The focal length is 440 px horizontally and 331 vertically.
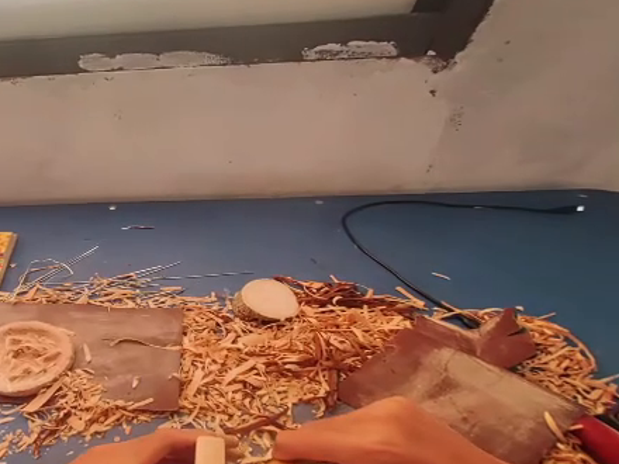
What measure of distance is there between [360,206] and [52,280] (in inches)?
16.58

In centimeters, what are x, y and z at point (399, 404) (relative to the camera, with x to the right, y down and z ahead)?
(5.3, 13.3, 27.9)

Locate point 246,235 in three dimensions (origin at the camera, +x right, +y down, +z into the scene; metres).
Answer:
(-0.072, 0.002, 0.562)

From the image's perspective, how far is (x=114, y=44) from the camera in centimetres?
47.3

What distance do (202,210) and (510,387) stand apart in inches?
16.08

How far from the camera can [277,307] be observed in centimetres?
43.3

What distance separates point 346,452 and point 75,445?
0.198 m

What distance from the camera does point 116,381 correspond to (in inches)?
12.65

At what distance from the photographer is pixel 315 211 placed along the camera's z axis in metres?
0.637

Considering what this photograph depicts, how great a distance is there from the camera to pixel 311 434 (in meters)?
0.240

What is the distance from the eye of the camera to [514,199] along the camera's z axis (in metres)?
0.749

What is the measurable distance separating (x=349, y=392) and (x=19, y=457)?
10.66 inches

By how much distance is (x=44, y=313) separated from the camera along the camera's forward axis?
1.211 ft

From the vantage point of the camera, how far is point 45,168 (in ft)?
1.849

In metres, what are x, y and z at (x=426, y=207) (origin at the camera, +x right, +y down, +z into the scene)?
(0.136, -0.036, 0.697)

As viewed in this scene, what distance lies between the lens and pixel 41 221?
1.710ft
